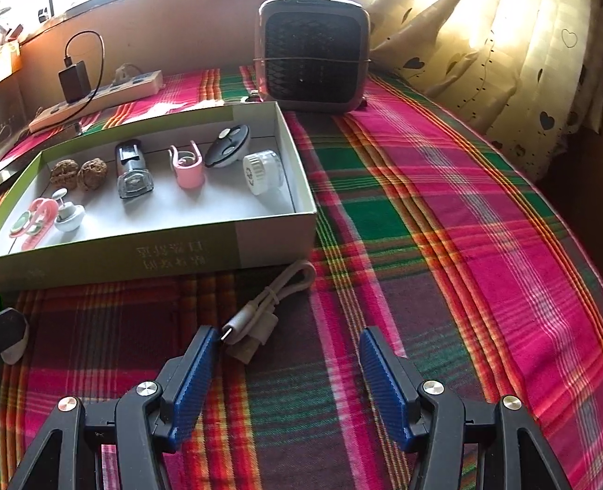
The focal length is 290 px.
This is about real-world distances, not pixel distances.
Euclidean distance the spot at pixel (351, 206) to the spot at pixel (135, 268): 14 cm
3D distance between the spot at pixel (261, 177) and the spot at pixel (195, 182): 5 cm
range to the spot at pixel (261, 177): 17 cm
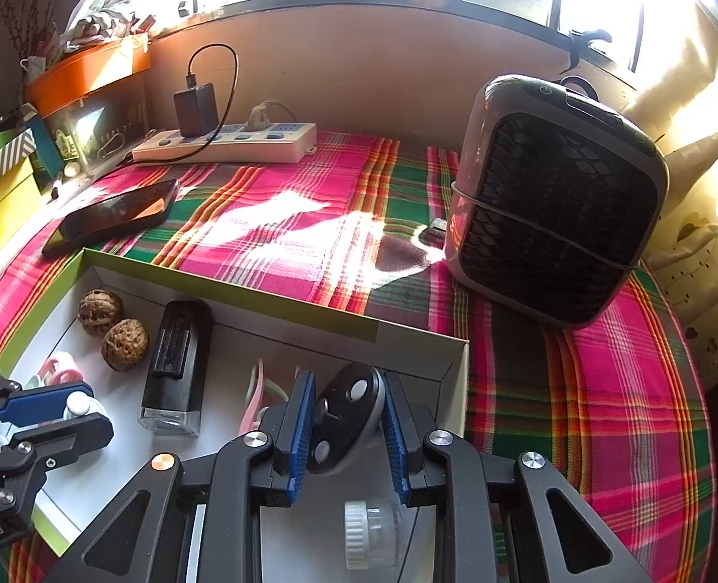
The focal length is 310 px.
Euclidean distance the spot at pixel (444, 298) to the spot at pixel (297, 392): 11 cm
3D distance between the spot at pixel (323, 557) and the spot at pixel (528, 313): 17 cm
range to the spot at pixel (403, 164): 32 cm
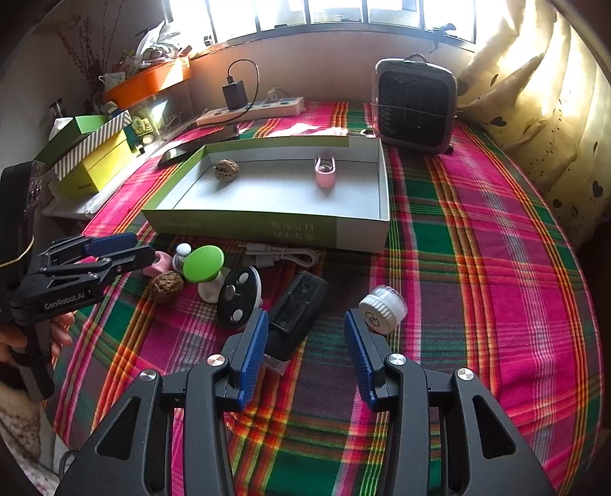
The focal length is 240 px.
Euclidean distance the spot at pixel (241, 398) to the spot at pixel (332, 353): 9 cm
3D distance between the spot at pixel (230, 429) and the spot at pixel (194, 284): 12 cm
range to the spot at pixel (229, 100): 43 cm
